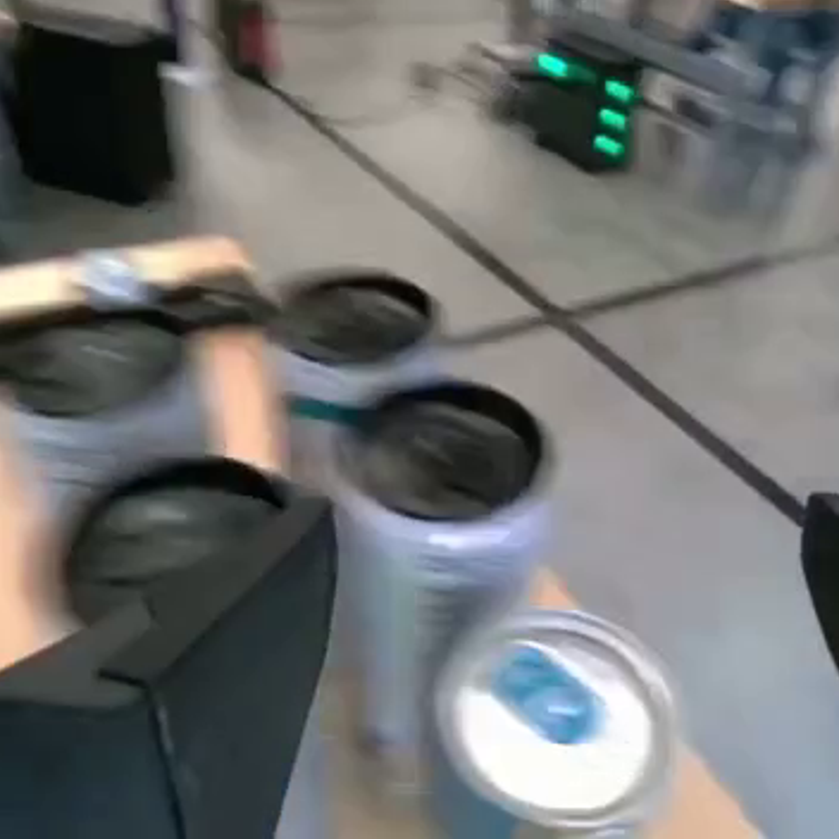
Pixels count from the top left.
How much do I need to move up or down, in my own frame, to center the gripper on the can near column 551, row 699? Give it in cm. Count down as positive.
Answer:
+6.7
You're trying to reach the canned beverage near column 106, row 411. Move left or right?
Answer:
left
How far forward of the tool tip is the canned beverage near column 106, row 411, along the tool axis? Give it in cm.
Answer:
9.1
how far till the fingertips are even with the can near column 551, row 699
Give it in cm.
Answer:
4.4
